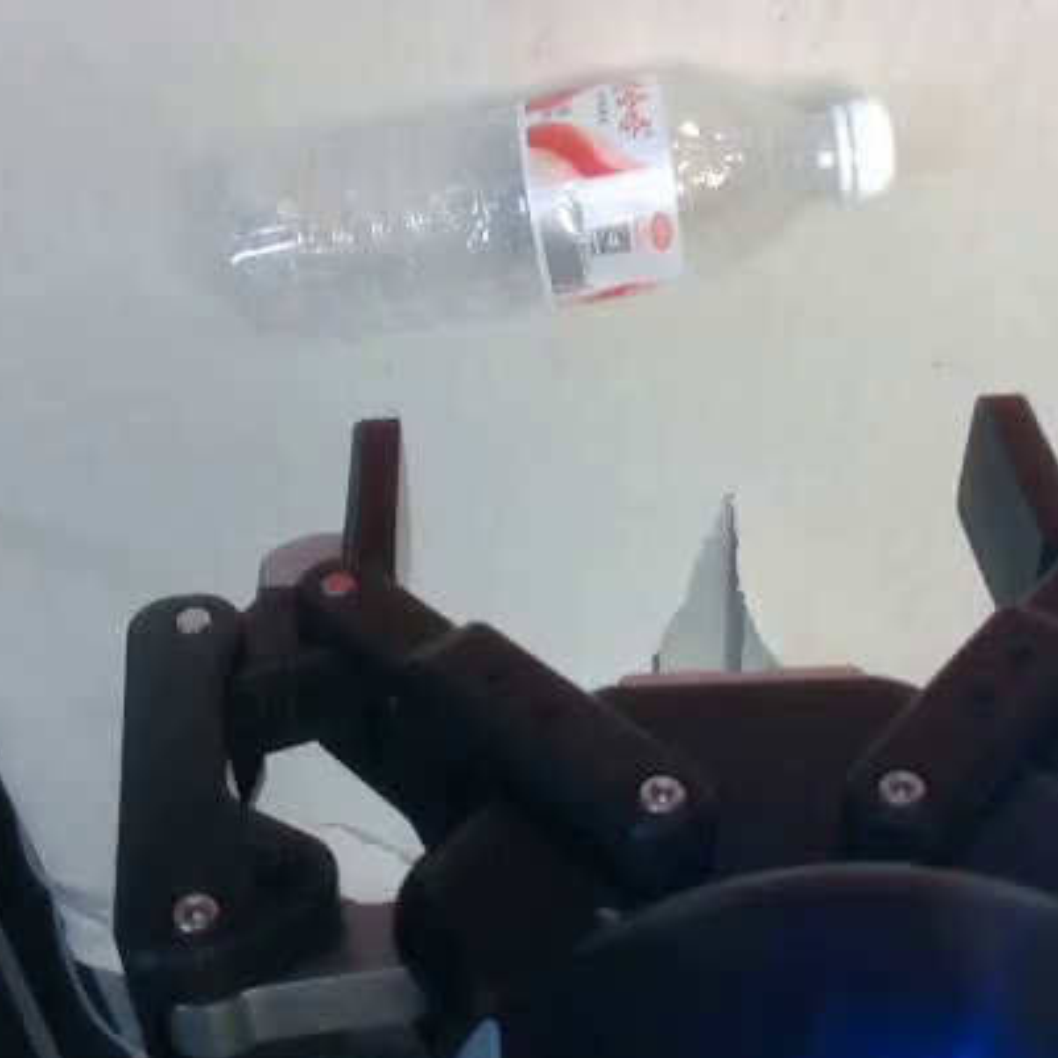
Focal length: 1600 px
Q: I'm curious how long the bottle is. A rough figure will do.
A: close to 0.25 meters
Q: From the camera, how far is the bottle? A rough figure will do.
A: Looks like 0.52 meters.
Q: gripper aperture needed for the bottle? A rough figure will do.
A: It measures about 0.07 meters.
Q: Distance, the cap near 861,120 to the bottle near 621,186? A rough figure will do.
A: Around 0.10 meters, point to point.
